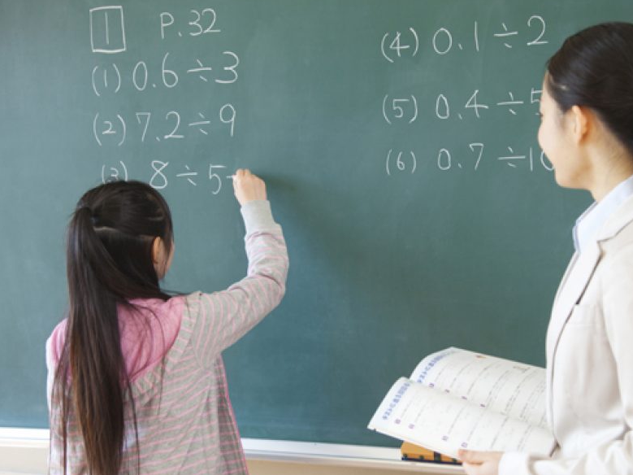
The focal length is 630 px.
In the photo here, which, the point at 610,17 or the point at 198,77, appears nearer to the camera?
the point at 610,17

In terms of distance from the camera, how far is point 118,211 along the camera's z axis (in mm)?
1394

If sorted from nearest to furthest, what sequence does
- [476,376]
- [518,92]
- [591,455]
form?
[591,455]
[476,376]
[518,92]

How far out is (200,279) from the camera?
1970mm

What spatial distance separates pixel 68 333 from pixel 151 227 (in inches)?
11.1

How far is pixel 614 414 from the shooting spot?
933 millimetres

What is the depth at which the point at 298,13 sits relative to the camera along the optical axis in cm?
179

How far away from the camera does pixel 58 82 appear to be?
6.66 feet

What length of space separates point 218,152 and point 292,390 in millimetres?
743

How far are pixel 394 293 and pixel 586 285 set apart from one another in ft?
2.79

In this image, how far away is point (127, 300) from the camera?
1.39m

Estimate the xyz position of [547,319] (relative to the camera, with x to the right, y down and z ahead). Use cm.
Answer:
(62, 22, 167)

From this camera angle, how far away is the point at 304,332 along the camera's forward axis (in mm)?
1875

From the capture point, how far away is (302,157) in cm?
182

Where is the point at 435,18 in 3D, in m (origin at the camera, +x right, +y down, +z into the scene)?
(0.32, -0.59, 1.68)

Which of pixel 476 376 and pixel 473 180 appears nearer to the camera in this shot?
pixel 476 376

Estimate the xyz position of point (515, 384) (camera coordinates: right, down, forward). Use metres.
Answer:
(0.41, 0.30, 1.29)

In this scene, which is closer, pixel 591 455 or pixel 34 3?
pixel 591 455

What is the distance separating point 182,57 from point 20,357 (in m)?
1.12

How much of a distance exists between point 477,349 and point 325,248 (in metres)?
0.51

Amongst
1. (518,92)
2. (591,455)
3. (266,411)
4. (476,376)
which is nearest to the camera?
(591,455)

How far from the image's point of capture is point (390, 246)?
5.83ft

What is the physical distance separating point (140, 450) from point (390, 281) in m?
0.78
